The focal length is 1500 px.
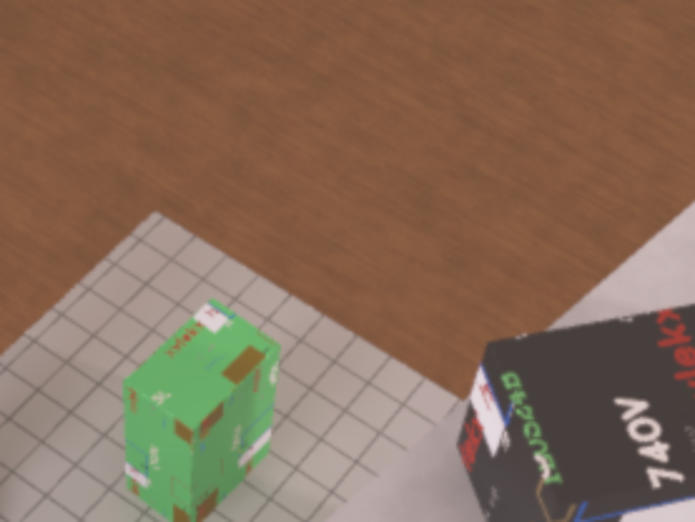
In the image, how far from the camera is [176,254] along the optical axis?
1349mm

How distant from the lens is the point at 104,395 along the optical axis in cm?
124.9

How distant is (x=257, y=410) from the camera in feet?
3.76

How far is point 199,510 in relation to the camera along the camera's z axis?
1.16 metres

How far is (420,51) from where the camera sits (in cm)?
285.1

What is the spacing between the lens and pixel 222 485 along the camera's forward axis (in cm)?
117.5

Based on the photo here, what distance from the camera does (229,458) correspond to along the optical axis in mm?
1153
